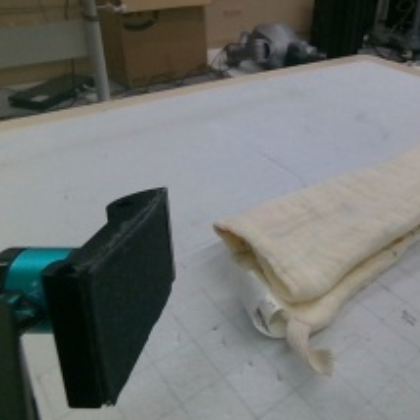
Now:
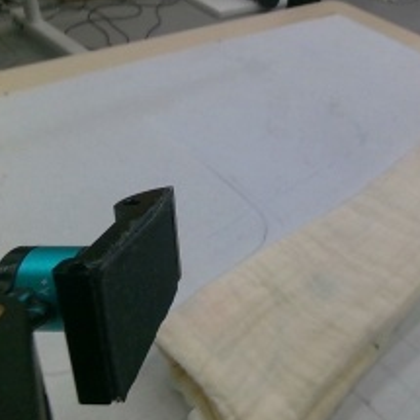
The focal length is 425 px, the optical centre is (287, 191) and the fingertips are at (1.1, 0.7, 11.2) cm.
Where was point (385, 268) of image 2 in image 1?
[400, 198]
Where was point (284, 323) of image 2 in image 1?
[318, 230]
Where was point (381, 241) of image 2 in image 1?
[397, 184]
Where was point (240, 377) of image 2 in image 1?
[285, 253]
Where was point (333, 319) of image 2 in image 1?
[357, 226]
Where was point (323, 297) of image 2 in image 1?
[349, 215]
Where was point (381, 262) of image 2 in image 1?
[397, 195]
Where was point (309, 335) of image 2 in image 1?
[338, 236]
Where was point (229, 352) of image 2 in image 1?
[277, 237]
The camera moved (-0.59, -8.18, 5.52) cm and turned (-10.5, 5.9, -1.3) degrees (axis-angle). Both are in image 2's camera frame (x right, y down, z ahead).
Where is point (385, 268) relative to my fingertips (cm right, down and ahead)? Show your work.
Match in image 1: (400, 198)
Lens distortion: small
With the camera's turn undone = (400, 198) rotated by (10.5, -5.9, 1.3) degrees = (356, 122)
Disparity in y = 122 - 268 = -146 px
Pixels from centre = 122 - 191 = -69 px
Depth = (focal length · move down - pixels from centre · move ahead) / disparity = (425 · (-8.18) - (-69) · 5.52) / (-146) = (-3476.5 - (-380.88)) / (-146) = -3095.62 / (-146) = 21.2 cm
Right of the camera = (x - centre x) · depth / focal length = (385 - 287) · 21.2 / 425 = 4.9 cm
Down from the camera = (y - centre y) · depth / focal length = (268 - 191) · 21.2 / 425 = 3.8 cm
Offset = (right, down, depth) - fingertips = (4.9, 3.8, 21.2) - (1.1, 0.7, 11.2) = (3.8, 3.1, 10.0) cm
Between the fingers? no
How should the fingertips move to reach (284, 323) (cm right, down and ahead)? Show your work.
Match in image 1: (318, 230)
Lens distortion: small
With the camera's turn undone = (318, 230) rotated by (10.5, -5.9, 1.3) degrees = (274, 152)
Disparity in y = 152 - 323 = -171 px
Pixels from centre = 152 - 191 = -39 px
Depth = (focal length · move down - pixels from centre · move ahead) / disparity = (425 · (-8.18) - (-39) · 5.52) / (-171) = (-3476.5 - (-215.28)) / (-171) = -3261.22 / (-171) = 19.1 cm
Right of the camera = (x - centre x) · depth / focal length = (284 - 287) · 19.1 / 425 = -0.1 cm
Down from the camera = (y - centre y) · depth / focal length = (323 - 191) · 19.1 / 425 = 5.9 cm
Offset = (right, down, depth) - fingertips = (-0.1, 5.9, 19.1) - (1.1, 0.7, 11.2) = (-1.2, 5.2, 7.9) cm
Between the fingers? no
